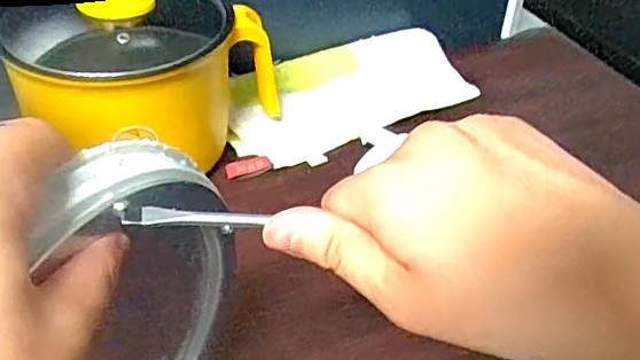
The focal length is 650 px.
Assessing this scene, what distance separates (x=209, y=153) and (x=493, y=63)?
41.4 centimetres

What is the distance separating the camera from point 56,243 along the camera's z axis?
19.6 cm

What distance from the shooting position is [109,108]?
0.47 meters

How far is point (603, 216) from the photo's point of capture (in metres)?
0.19

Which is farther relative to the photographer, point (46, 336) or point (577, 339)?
point (577, 339)

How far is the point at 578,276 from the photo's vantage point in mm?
183

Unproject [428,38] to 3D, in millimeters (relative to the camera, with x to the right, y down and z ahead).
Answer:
(119, -155, 710)

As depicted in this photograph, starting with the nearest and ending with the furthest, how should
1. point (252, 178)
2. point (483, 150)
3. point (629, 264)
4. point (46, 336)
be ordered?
point (46, 336) → point (629, 264) → point (483, 150) → point (252, 178)

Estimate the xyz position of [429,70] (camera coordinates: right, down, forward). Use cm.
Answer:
(11.6, -11.6, 68.4)

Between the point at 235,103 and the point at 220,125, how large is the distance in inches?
2.81

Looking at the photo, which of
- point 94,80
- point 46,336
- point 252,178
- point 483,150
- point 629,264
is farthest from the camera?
point 252,178

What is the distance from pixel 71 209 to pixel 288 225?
0.07m

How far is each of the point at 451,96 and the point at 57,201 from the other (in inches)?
20.83

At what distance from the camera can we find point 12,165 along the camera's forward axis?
6.62 inches

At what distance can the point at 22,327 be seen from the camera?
15.8cm

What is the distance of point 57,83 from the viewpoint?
0.46 m

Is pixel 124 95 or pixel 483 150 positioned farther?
pixel 124 95

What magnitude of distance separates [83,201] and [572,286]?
15.1 cm

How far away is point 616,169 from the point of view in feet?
2.53

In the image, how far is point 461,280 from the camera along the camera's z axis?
0.19m

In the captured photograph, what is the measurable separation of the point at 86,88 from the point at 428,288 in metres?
0.35

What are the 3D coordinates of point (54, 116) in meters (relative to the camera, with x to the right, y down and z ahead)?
(-0.191, -0.046, 0.467)

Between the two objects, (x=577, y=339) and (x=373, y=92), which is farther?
(x=373, y=92)
